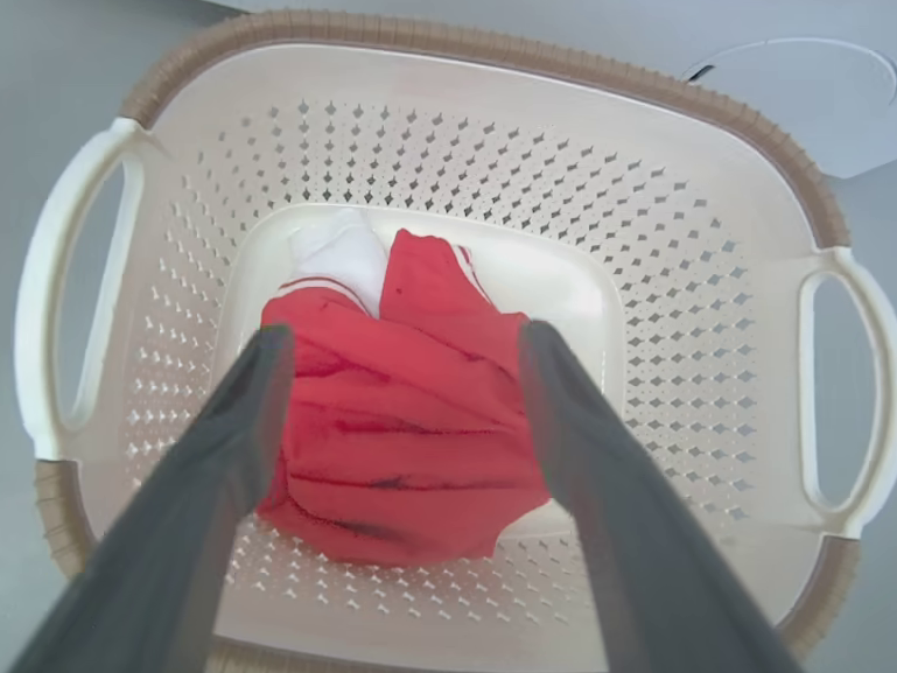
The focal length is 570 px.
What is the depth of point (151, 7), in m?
0.377
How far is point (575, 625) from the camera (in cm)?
23.6
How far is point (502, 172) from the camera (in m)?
0.317
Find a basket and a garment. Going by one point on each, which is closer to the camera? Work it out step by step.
Basket: pixel (492, 47), depth: about 23.6 cm
Garment: pixel (397, 436), depth: about 27.6 cm
Compare the depths: 23.6 < 27.6
Answer: basket
